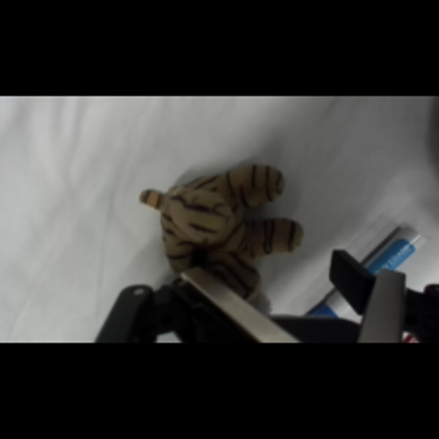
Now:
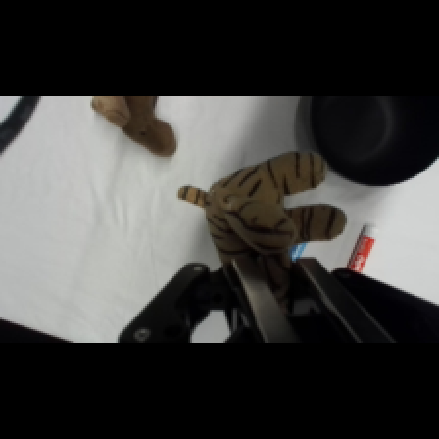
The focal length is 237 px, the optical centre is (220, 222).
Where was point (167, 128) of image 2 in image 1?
out of view
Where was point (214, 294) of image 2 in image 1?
on the gripper
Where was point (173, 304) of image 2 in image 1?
on the gripper
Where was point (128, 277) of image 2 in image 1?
[47, 244]
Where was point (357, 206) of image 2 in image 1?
out of view
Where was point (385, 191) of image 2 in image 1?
out of view
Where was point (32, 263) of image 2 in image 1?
out of view
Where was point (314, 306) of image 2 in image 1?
on the gripper
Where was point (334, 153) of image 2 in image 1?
out of view
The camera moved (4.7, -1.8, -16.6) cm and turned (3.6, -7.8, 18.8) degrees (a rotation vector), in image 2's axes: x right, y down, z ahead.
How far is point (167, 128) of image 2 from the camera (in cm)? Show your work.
In image 1: out of view, so can't triangulate
Depth by eye ~ 30.9 cm
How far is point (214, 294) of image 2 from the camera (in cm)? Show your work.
In image 1: it moves with the camera, so can't triangulate
Depth by eye ~ 11.0 cm
